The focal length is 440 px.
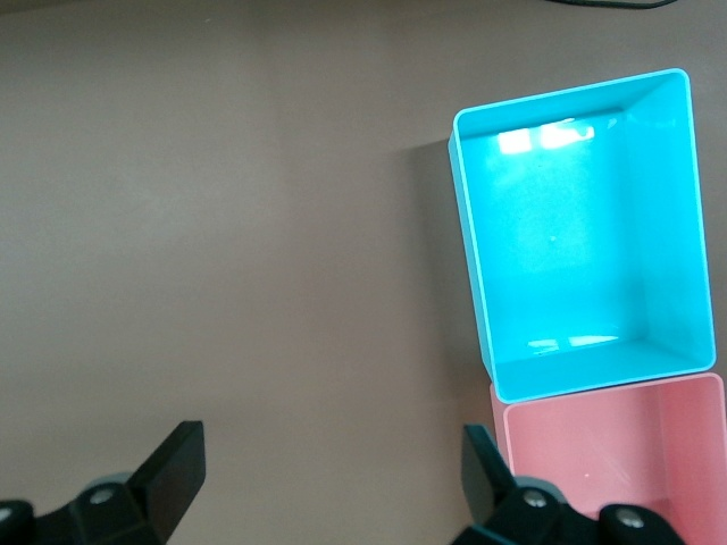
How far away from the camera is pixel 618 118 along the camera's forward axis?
554 millimetres

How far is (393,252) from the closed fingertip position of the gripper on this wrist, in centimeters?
42.6

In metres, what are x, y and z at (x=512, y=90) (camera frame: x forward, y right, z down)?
(0.553, 0.185, -0.233)

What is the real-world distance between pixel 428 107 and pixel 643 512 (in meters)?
0.532

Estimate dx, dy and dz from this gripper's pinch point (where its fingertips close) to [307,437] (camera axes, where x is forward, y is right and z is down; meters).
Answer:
(0.443, -0.071, 0.167)

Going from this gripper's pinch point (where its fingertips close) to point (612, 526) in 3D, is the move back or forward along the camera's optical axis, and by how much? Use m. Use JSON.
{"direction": "back", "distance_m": 0.070}

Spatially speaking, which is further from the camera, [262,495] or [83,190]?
[262,495]

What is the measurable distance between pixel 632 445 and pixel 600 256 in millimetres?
266

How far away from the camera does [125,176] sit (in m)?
0.574

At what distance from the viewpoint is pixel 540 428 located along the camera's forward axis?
596 mm

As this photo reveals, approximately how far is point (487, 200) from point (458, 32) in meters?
0.213

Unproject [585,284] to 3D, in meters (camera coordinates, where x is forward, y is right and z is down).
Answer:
(0.578, 0.289, 0.013)

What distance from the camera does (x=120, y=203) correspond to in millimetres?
578

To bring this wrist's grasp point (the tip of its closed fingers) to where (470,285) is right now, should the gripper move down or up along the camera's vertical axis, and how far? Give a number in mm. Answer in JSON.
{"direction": "up", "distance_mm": 45}

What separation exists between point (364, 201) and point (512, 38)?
276 millimetres

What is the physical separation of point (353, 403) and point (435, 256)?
229 mm

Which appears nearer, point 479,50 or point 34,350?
point 479,50

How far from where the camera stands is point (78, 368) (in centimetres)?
60.3

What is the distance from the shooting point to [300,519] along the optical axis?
620 millimetres

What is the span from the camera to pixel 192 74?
1.833 ft

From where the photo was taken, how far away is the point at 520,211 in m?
0.569

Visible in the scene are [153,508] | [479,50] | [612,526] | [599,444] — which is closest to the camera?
[612,526]

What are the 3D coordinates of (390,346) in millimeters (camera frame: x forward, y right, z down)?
(591, 32, 97)

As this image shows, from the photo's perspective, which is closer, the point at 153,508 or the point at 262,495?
the point at 153,508

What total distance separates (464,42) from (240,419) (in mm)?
578

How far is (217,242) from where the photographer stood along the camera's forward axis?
0.581 metres

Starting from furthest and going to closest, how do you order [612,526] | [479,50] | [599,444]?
[599,444] > [479,50] > [612,526]
